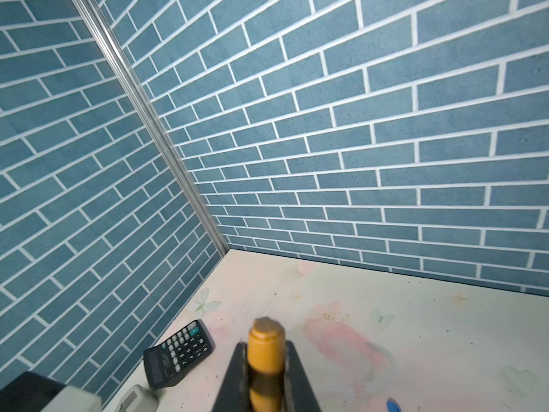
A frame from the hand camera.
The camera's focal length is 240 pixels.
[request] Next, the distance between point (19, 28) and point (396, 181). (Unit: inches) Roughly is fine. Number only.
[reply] 31
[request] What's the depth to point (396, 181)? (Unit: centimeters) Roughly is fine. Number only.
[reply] 46
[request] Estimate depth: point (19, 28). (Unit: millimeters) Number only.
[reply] 471
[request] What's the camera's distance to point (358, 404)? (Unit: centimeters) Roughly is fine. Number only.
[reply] 39
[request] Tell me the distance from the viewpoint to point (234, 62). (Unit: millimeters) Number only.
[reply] 480
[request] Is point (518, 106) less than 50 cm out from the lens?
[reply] Yes
